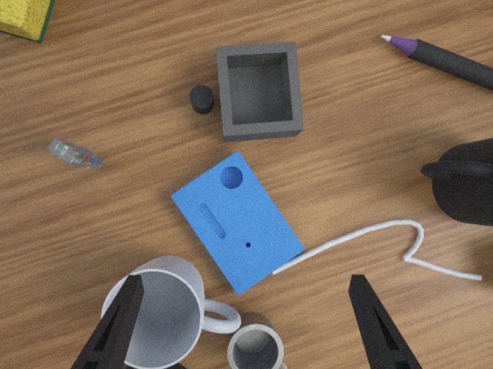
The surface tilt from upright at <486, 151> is 0°.
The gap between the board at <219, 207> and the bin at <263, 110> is 0.4 inches.
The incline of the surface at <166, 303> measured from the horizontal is 0°.
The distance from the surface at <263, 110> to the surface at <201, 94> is 2.5 inches.
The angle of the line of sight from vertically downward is 4°.
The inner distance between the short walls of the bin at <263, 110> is 2.4 inches.
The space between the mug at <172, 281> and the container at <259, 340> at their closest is 0.2 inches.
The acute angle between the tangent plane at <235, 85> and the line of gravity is 90°.
